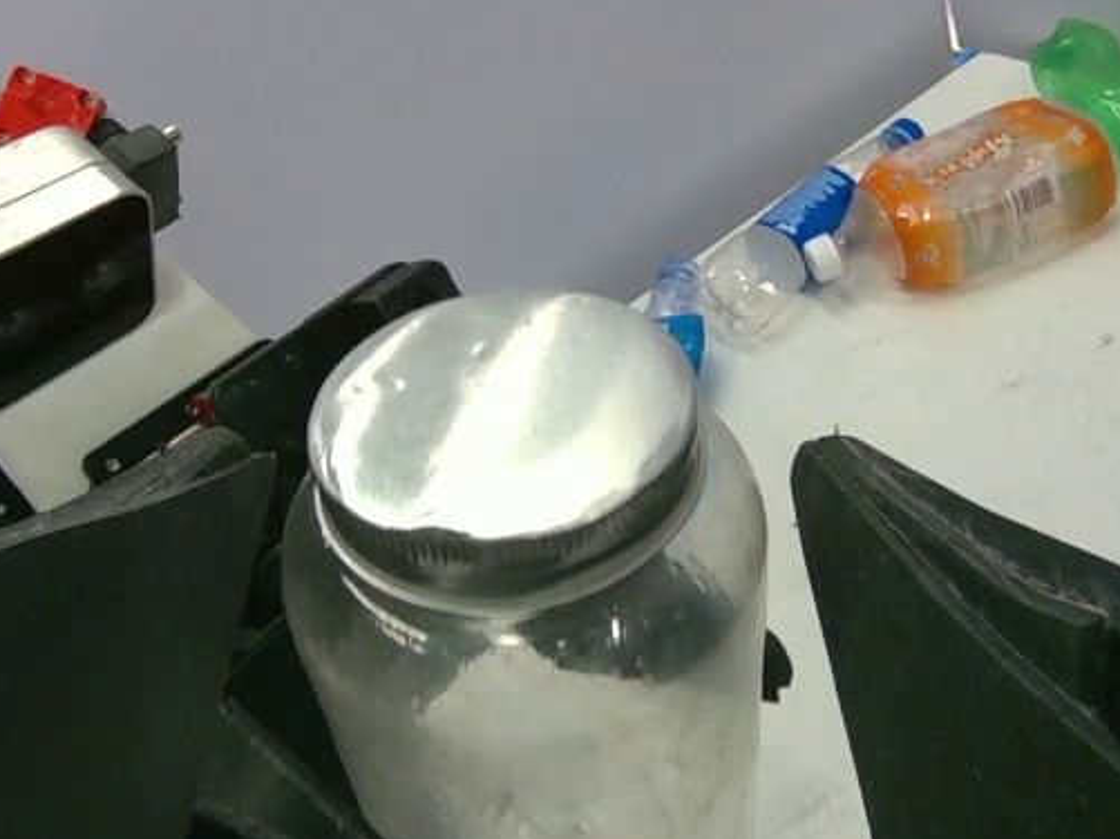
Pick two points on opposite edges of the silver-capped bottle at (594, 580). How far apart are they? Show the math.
True size: about 6.6 cm
Edges: (285, 580), (763, 580)
Apparent size = 763 - 285 = 478 px
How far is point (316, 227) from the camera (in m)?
0.69
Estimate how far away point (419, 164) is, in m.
0.71
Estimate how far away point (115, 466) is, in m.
0.20
